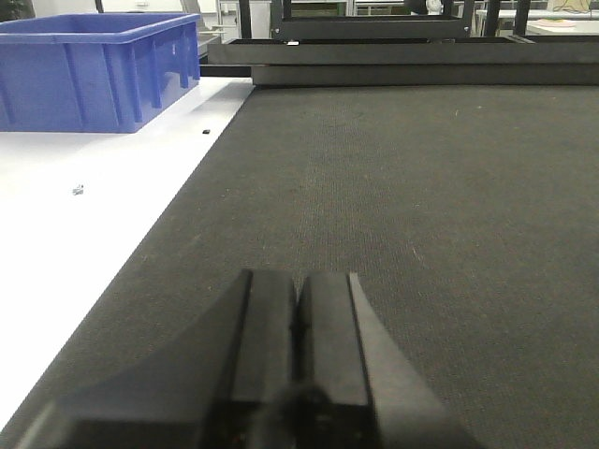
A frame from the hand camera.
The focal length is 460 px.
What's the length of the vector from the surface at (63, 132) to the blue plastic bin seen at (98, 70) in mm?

140

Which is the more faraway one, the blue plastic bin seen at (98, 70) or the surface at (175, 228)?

blue plastic bin seen at (98, 70)

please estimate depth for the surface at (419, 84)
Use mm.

978

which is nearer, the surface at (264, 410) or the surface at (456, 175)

surface at (264, 410)

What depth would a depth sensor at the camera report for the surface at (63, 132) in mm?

818

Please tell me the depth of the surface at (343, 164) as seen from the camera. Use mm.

592

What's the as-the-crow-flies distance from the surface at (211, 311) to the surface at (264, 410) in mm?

29

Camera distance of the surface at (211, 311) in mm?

96

